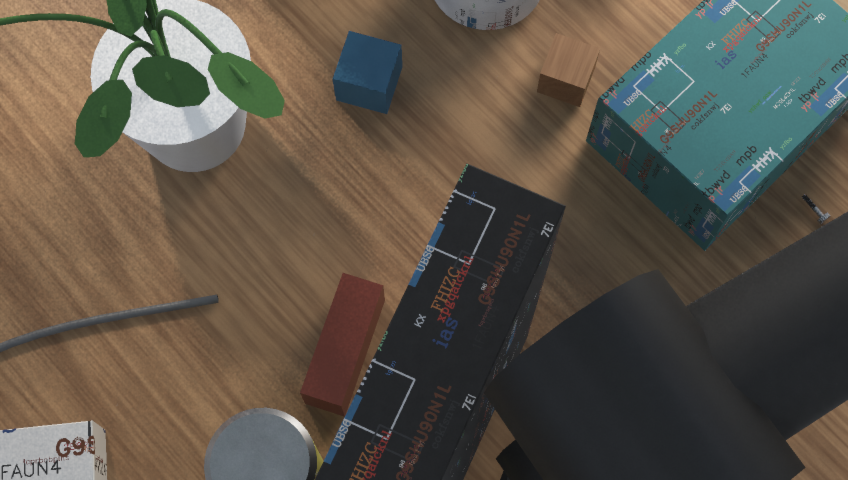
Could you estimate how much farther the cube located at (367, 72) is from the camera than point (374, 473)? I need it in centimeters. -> 33 centimeters
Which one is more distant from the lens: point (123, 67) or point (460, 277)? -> point (123, 67)
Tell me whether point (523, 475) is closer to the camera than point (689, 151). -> yes
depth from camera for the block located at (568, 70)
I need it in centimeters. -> 98 centimeters
